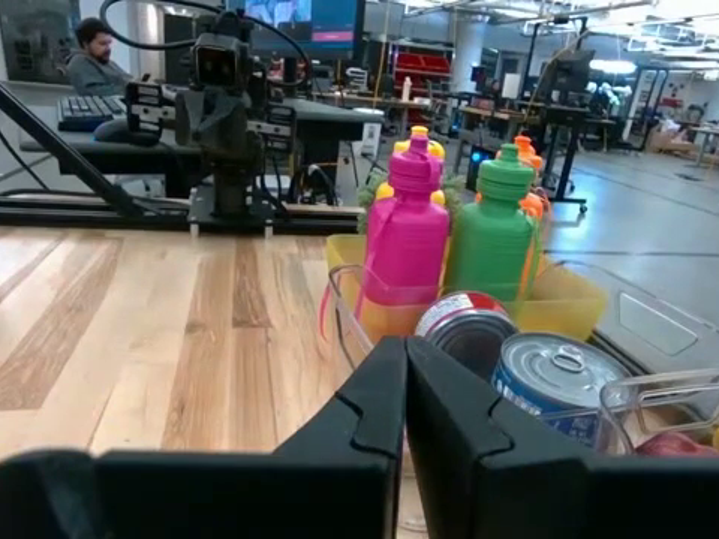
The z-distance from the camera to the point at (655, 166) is 6003 millimetres.
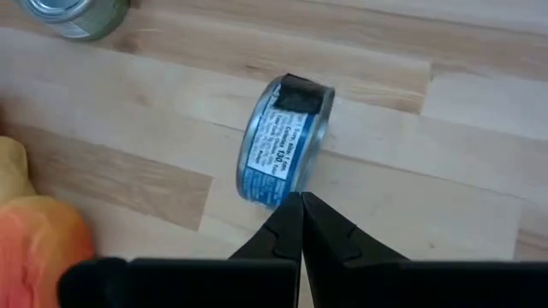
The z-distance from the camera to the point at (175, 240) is 228 millimetres.
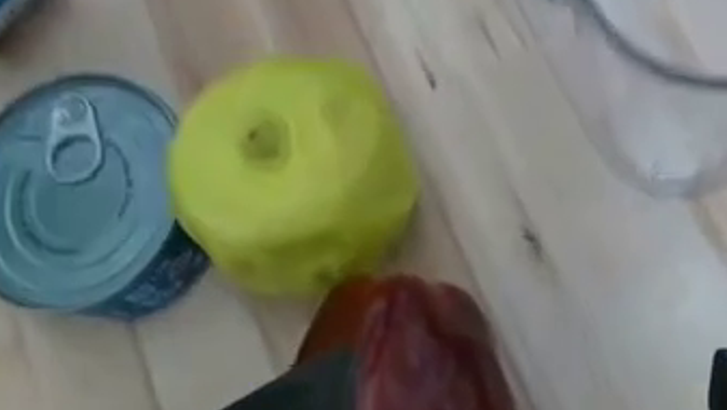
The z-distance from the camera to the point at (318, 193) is 200 millimetres.
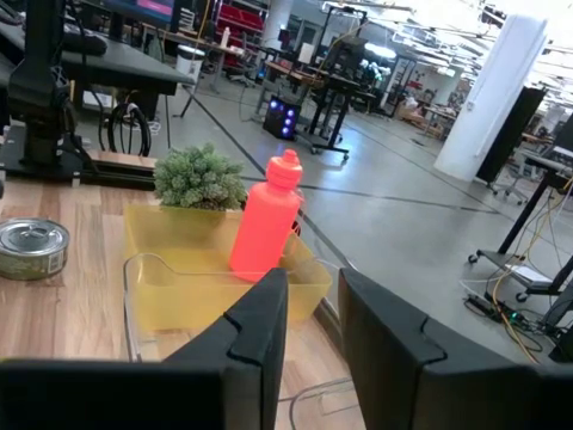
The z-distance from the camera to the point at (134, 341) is 409 millimetres.
